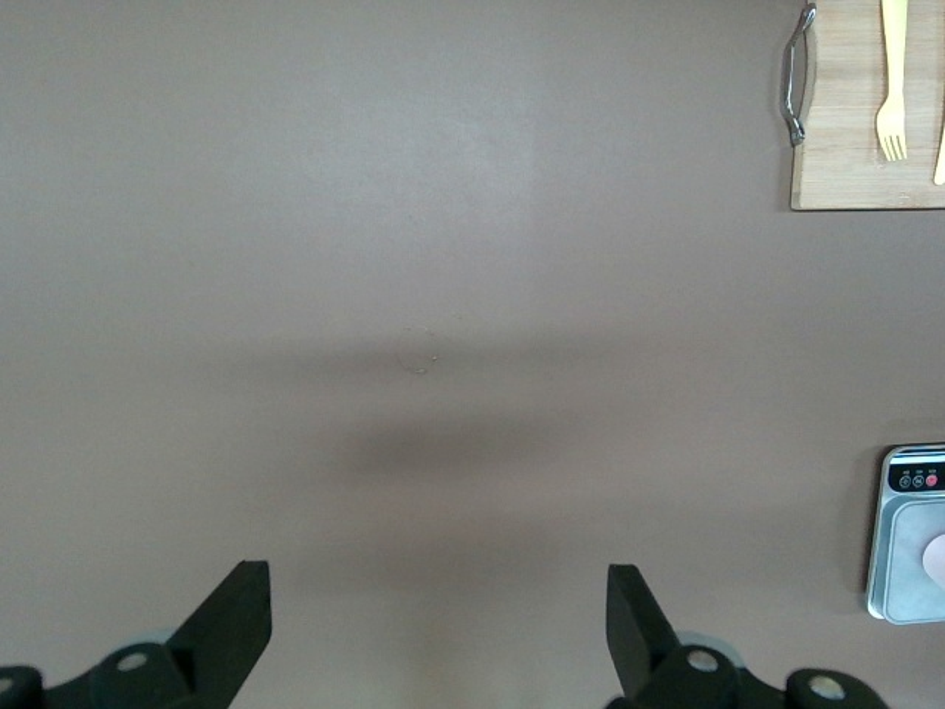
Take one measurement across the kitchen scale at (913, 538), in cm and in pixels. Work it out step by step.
Physical size: about 19.9 cm
Edges: (905, 446), (905, 624)
Size in pixels = 624 - 446 = 178 px
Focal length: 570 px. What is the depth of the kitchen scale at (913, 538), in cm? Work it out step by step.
Depth = focal length * physical size / size in pixels = 570 * 19.9 / 178 = 63.7 cm
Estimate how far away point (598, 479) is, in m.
0.595
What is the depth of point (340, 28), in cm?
48.9
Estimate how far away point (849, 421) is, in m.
0.602
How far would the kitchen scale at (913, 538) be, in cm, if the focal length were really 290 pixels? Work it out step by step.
Depth = focal length * physical size / size in pixels = 290 * 19.9 / 178 = 32.4 cm
